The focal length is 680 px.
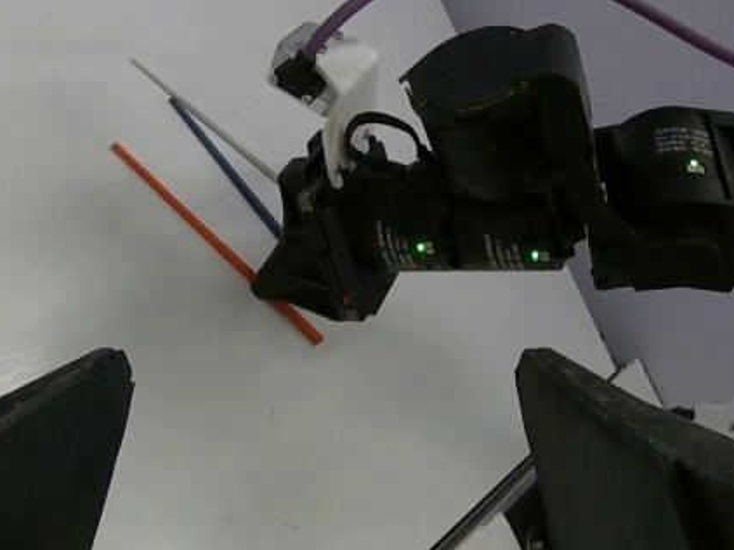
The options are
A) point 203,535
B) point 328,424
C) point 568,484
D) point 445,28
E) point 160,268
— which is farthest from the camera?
point 445,28

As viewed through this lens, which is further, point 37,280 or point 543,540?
point 543,540

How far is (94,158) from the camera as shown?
396 mm

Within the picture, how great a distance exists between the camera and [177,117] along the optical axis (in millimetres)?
456

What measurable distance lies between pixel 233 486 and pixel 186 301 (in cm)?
11.2

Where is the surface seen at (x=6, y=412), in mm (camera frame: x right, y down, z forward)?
(-55, 21, 101)

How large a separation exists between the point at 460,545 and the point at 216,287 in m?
0.261

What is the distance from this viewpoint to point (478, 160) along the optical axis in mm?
292

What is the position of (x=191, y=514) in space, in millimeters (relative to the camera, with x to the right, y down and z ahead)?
(-94, 128, 358)

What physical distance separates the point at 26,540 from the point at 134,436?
0.265 meters

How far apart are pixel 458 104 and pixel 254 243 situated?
22.6cm

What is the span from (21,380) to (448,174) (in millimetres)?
225

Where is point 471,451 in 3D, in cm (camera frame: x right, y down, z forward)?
(8.4, 14.3, 55.0)

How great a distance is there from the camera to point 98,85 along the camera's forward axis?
16.42 inches

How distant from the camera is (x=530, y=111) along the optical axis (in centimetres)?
27.8

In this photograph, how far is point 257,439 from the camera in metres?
0.406

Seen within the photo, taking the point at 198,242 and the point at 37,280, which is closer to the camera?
the point at 37,280

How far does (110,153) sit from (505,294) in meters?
0.416

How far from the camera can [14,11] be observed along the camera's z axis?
39.3 cm

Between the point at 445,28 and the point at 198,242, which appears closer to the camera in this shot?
the point at 198,242

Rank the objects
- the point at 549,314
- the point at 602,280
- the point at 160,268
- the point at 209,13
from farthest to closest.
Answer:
the point at 549,314, the point at 209,13, the point at 160,268, the point at 602,280

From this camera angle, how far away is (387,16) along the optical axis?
0.725 m

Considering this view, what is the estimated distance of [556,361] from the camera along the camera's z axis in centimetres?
12.8
